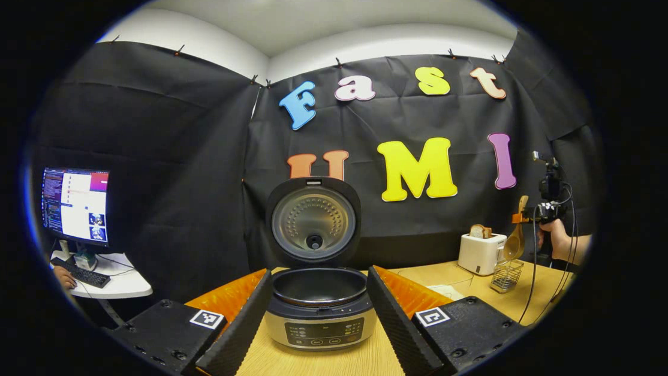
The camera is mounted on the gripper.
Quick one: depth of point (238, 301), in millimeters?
83 mm
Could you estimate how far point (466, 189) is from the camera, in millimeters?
645 mm
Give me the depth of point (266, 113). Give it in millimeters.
1096 mm
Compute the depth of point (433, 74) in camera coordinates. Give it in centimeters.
71.9 cm
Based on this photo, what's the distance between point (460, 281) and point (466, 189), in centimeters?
41.2 cm
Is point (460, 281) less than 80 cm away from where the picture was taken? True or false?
True
